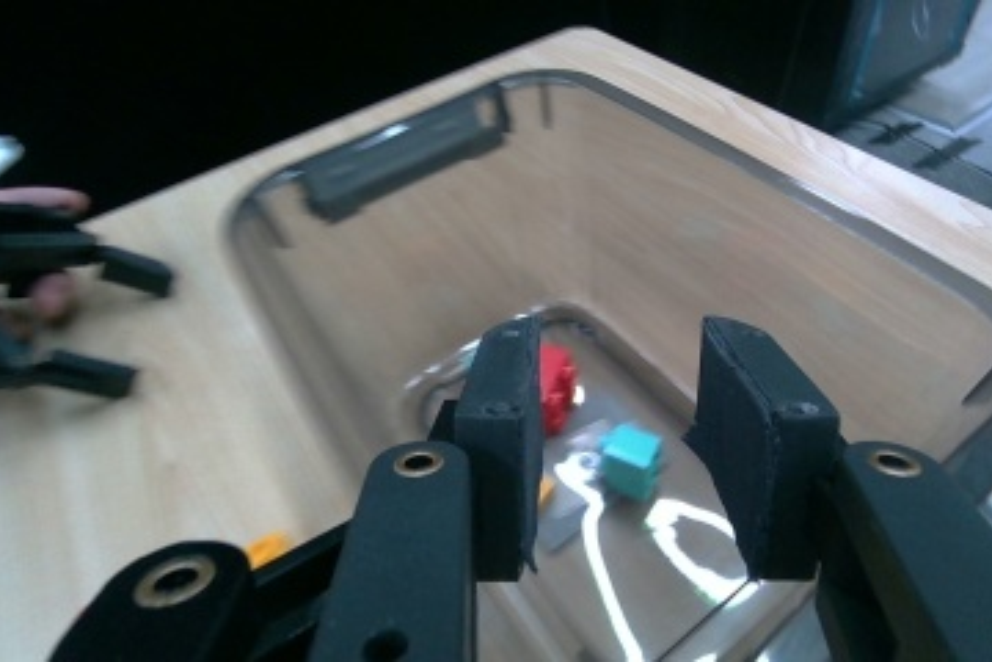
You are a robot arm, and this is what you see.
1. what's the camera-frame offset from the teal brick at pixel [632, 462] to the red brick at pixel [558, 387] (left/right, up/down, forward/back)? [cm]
left by 3.0, up by 2.6 and forward by 3.8
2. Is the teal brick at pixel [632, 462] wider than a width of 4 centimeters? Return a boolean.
False
